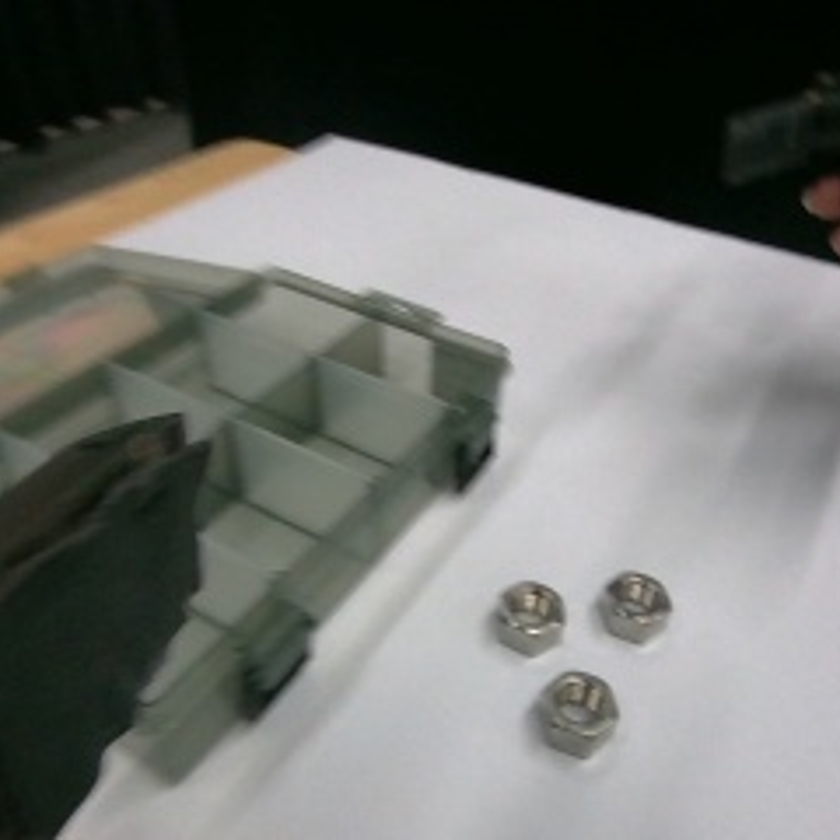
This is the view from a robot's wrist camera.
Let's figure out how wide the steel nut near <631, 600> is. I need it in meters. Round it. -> 0.02 m
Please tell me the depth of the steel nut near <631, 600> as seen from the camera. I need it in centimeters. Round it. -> 26 cm
